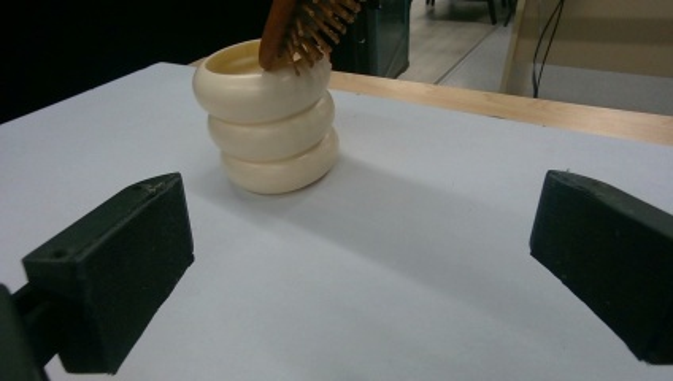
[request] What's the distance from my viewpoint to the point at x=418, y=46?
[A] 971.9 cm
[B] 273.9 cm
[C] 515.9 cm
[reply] B
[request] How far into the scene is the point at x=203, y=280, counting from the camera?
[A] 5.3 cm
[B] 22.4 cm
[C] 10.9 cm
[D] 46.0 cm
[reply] B
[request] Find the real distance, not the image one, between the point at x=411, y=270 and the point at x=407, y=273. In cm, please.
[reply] 0.4 cm
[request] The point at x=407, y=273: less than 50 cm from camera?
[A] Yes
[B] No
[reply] A
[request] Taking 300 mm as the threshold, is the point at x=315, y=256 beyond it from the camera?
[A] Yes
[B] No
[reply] B
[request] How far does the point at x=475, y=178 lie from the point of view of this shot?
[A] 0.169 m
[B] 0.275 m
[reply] B
